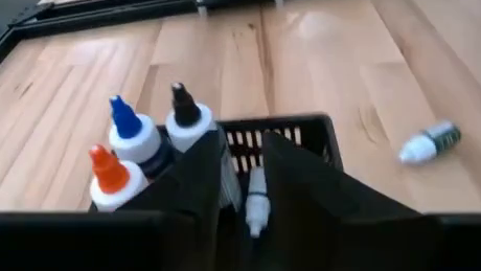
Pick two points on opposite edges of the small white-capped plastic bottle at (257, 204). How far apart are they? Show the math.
Real size ≈ 4.6 cm
Edge pixels: (255, 167), (259, 236)
Size in pixels = √((259 - 255)² + (236 - 167)²) = 69 px
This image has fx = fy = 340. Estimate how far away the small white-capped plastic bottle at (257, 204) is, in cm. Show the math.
Depth = focal length · real size / size in pixels = 340 · 4.6 / 69 = 22.7 cm
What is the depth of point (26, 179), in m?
0.314
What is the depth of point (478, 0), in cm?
38.1
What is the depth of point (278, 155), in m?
0.087
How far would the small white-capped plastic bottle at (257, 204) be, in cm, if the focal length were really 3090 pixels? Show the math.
Depth = focal length · real size / size in pixels = 3090 · 4.6 / 69 = 206.0 cm
